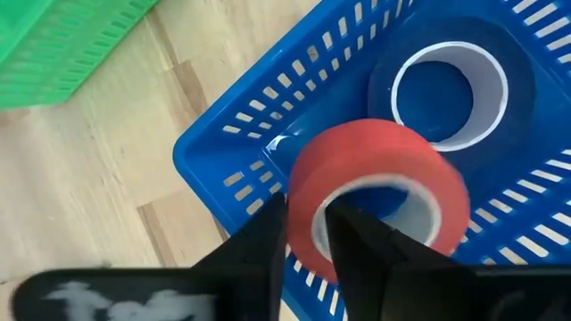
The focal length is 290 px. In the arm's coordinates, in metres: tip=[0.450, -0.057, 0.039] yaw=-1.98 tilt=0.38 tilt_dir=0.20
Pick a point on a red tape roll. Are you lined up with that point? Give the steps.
Red tape roll: at (368, 152)
Where the gripper would land: (312, 209)
Offset right in the image ≈ 0.019 m
Offset up in the image ≈ 0.021 m
Image right, in the arm's axes = (cos(yaw), sin(yaw)) = (cos(-1.98), sin(-1.98)) = (-0.398, -0.917)
Image up, in the arm's axes = (-sin(yaw), cos(yaw)) = (0.917, -0.398)
Move = offset right × image right + offset up × image up = 0.019 × (-0.398, -0.917) + 0.021 × (0.917, -0.398) = (0.012, -0.026) m
Goal = tip + move = (0.450, -0.057) + (0.012, -0.026) = (0.462, -0.083) m
Length of the move = √(0.012² + (-0.026)²) = 0.029 m
Lined up (within 0.02 m)? 0.029 ≥ 0.02, so no
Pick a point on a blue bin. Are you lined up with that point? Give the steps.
Blue bin: at (282, 115)
Where the gripper would land: (312, 209)
Offset right in the image ≈ -0.019 m
Offset up in the image ≈ 0.038 m
Image right, in the arm's axes = (cos(yaw), sin(yaw)) = (cos(-1.98), sin(-1.98)) = (-0.398, -0.917)
Image up, in the arm's axes = (-sin(yaw), cos(yaw)) = (0.917, -0.398)
Move = offset right × image right + offset up × image up = -0.019 × (-0.398, -0.917) + 0.038 × (0.917, -0.398) = (0.042, 0.002) m
Goal = tip + move = (0.450, -0.057) + (0.042, 0.002) = (0.492, -0.055) m
Length of the move = √(0.042² + 0.002²) = 0.042 m
Lined up (within 0.02 m)? 0.042 ≥ 0.02, so no
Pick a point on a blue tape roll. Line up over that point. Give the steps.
Blue tape roll: at (465, 41)
Where the gripper would land: (312, 209)
Offset right in the image ≈ 0.059 m
Offset up in the image ≈ 0.067 m
Image right, in the arm's axes = (cos(yaw), sin(yaw)) = (cos(-1.98), sin(-1.98)) = (-0.398, -0.917)
Image up, in the arm's axes = (-sin(yaw), cos(yaw)) = (0.917, -0.398)
Move = offset right × image right + offset up × image up = 0.059 × (-0.398, -0.917) + 0.067 × (0.917, -0.398) = (0.038, -0.081) m
Goal = tip + move = (0.450, -0.057) + (0.038, -0.081) = (0.488, -0.138) m
Length of the move = √(0.038² + (-0.081)²) = 0.089 m
Lined up before the move (within 0.02 m)? 0.089 ≥ 0.02, so no
